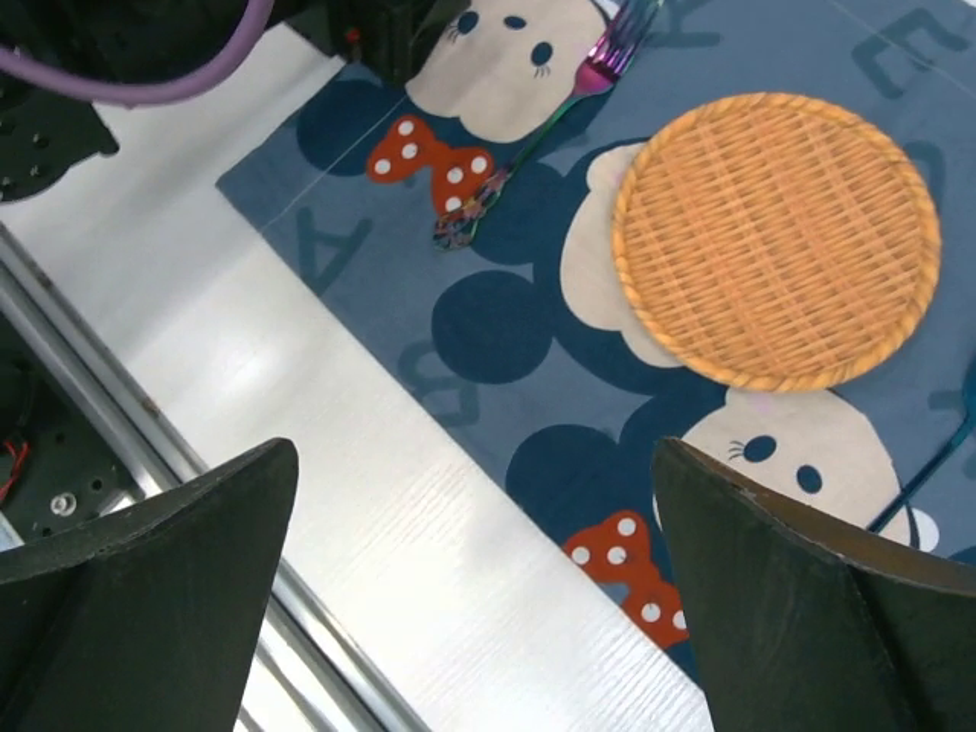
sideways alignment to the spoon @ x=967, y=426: right: 27 centimeters
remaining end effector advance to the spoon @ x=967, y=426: 10 centimeters
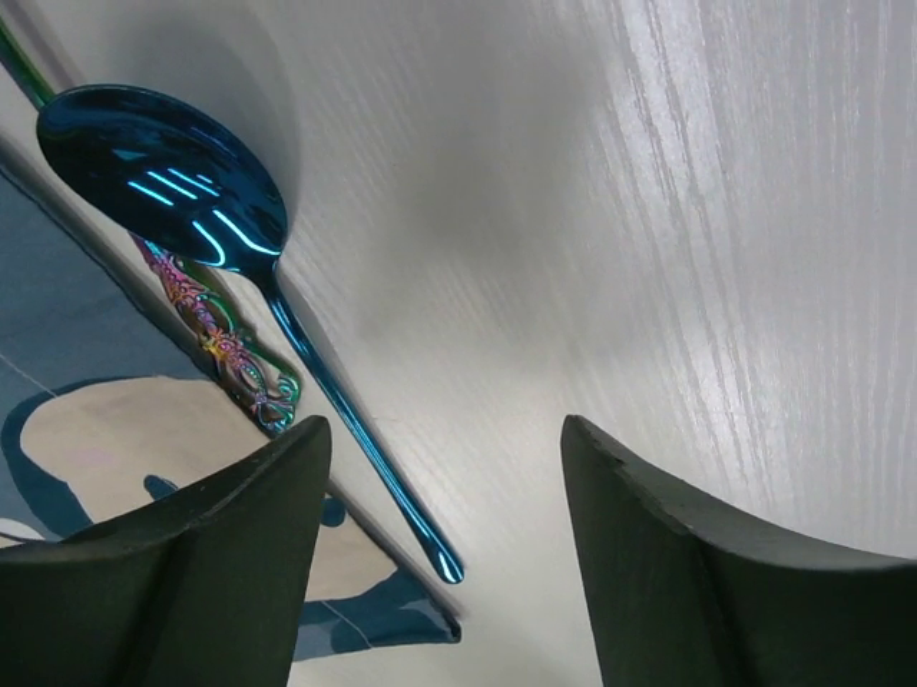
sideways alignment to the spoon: left: 6 centimeters
